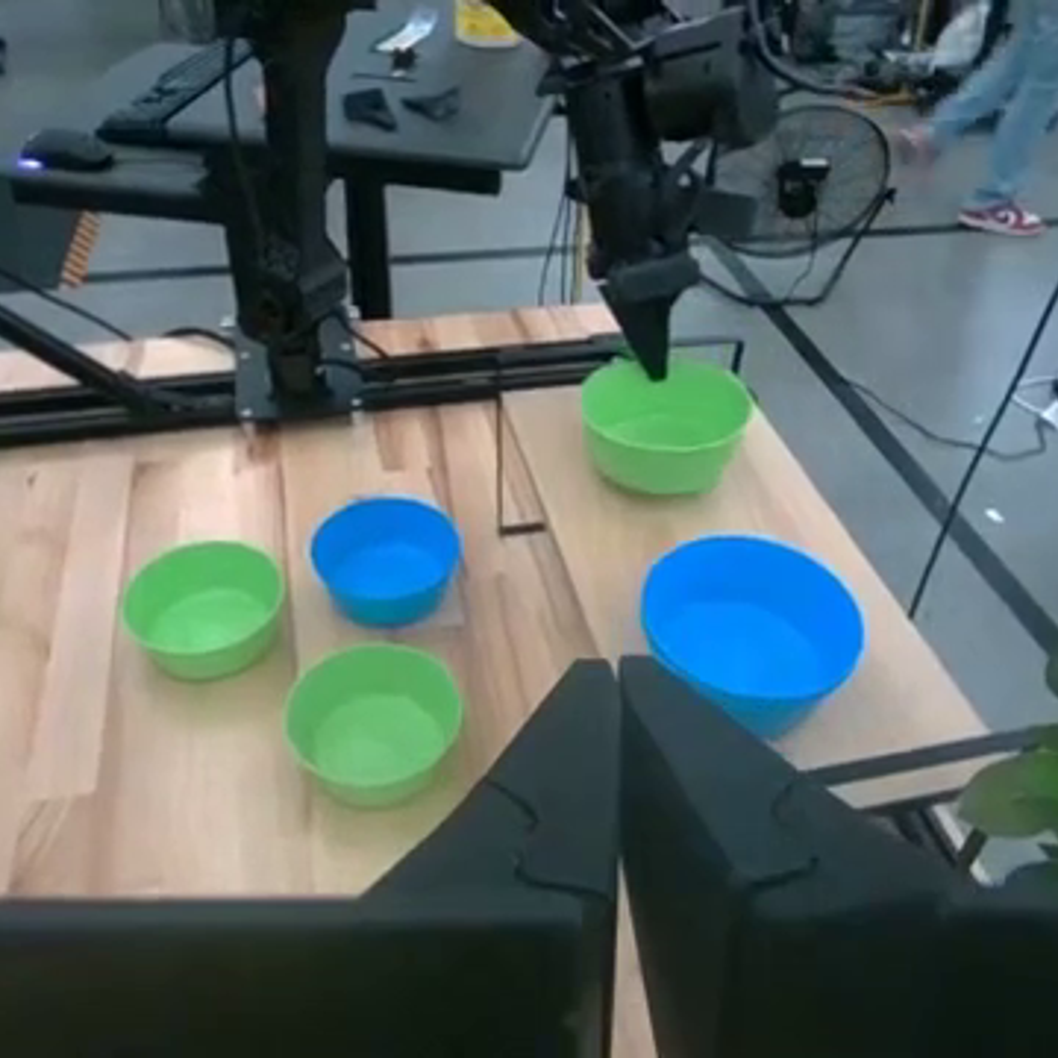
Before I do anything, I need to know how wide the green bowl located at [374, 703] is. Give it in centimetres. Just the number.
12
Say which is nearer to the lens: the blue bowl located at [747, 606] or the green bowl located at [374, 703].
blue bowl
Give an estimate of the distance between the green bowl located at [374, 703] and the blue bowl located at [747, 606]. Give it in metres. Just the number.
0.29
